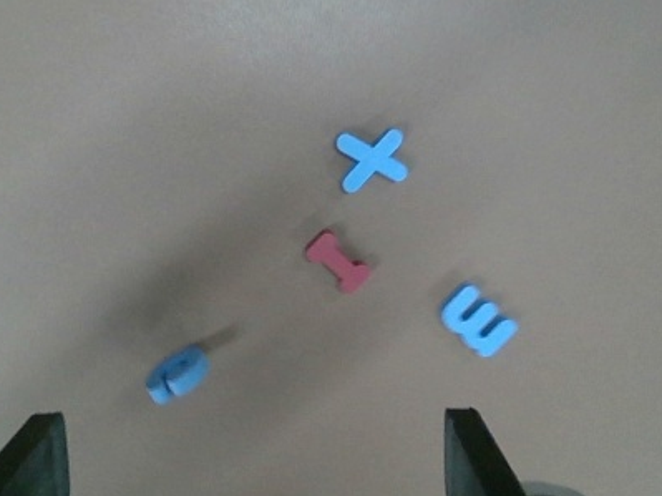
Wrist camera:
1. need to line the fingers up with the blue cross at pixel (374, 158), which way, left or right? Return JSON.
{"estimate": "right"}
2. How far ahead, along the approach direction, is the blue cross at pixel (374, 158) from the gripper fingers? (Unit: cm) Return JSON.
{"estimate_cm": 15.1}
